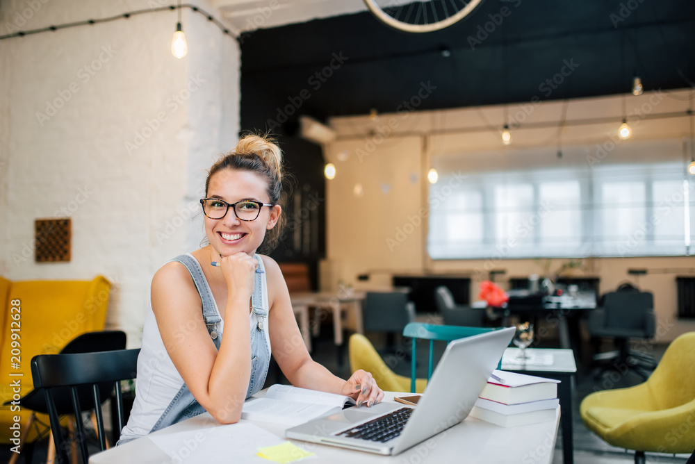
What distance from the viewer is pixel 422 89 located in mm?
7770

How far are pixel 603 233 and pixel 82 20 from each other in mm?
7570

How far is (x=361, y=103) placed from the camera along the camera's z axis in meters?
8.51

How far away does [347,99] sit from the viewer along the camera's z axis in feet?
27.1

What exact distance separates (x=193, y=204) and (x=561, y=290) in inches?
180

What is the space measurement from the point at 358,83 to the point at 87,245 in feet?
15.6

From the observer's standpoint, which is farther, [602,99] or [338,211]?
[338,211]

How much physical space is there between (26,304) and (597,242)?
7718mm

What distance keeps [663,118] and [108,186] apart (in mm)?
7911

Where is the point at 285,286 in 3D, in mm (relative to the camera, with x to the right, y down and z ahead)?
(-228, 203, 1910)

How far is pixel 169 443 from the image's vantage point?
1167 mm

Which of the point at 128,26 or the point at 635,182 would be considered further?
the point at 635,182

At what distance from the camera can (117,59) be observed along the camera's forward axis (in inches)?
148

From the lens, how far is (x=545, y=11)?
204 inches

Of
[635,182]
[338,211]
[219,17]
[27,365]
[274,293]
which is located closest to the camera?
[274,293]

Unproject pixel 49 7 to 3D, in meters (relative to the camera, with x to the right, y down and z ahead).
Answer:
(-2.30, -1.74, 3.98)

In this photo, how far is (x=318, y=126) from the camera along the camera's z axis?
870 cm

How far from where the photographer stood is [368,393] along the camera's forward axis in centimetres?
152

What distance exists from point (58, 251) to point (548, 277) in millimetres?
6896

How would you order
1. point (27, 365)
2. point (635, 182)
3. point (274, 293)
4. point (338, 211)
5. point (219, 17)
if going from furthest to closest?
point (338, 211) > point (635, 182) > point (219, 17) > point (27, 365) > point (274, 293)

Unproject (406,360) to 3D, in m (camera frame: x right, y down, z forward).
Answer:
(0.73, 1.58, 6.30)

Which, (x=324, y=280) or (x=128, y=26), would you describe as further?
(x=324, y=280)

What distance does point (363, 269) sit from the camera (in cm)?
949
